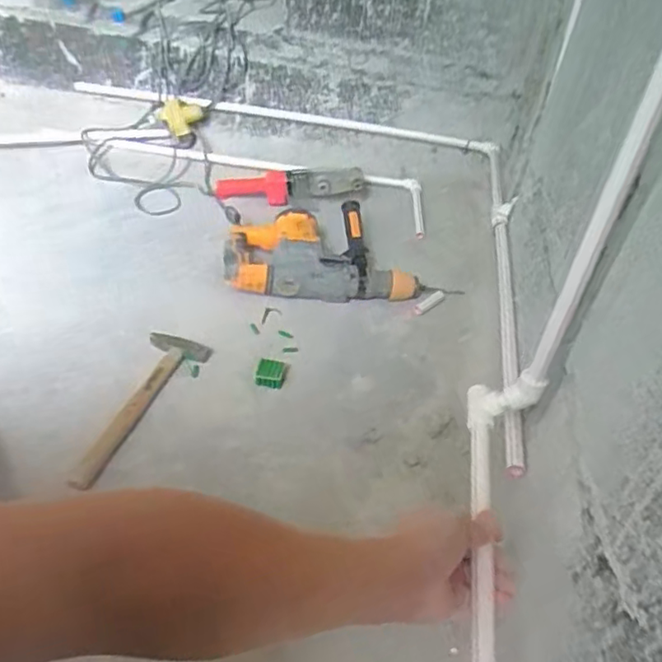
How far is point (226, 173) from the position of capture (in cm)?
152.7

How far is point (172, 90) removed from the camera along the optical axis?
154.3 cm

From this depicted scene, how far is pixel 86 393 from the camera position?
0.871 meters

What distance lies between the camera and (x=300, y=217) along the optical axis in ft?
3.927

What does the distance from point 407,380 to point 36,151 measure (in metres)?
1.089

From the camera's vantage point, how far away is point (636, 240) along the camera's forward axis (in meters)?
0.473

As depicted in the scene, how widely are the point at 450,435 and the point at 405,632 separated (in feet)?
0.993

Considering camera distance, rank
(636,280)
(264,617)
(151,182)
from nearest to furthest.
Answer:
(264,617)
(636,280)
(151,182)

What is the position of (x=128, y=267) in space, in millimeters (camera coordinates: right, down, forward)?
(-391, -123, 1132)

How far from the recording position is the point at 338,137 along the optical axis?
4.999ft

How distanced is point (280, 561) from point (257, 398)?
0.559 metres

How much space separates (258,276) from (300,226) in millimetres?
175

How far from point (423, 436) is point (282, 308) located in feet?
1.192

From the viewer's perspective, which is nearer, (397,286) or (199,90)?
(397,286)

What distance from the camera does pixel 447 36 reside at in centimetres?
138.6

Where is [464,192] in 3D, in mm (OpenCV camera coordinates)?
(356, -369, 1561)

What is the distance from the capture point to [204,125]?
60.33 inches

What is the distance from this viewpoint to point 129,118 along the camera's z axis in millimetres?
1524

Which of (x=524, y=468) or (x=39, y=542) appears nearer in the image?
(x=39, y=542)

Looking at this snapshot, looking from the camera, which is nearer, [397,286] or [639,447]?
[639,447]

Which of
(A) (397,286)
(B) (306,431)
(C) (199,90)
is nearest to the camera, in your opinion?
(B) (306,431)

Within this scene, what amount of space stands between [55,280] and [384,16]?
96.3 centimetres

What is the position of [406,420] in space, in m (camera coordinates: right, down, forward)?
(0.114, 0.135, 0.888)
